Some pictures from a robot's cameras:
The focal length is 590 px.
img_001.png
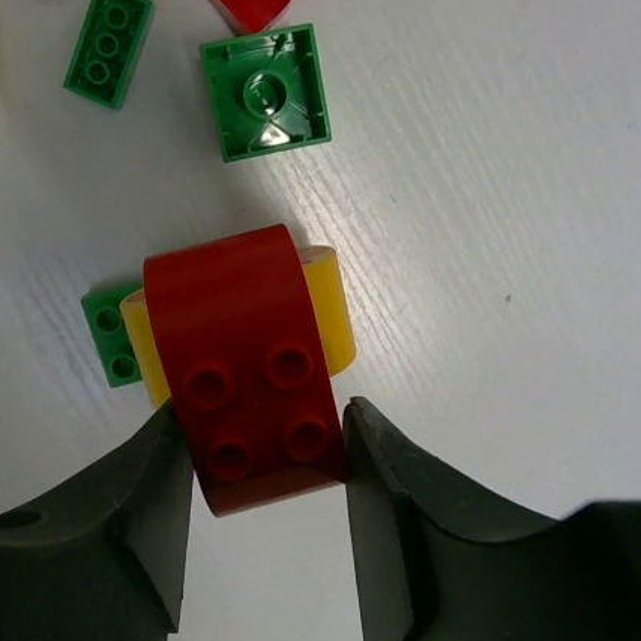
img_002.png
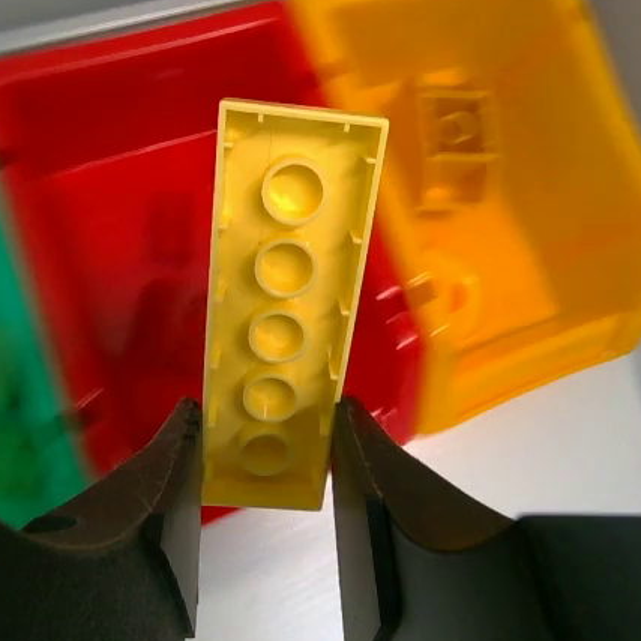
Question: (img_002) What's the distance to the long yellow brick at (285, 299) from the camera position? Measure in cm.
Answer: Roughly 12.0 centimetres from the viewpoint.

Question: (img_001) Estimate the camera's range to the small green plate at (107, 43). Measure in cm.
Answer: The depth is 16.8 centimetres.

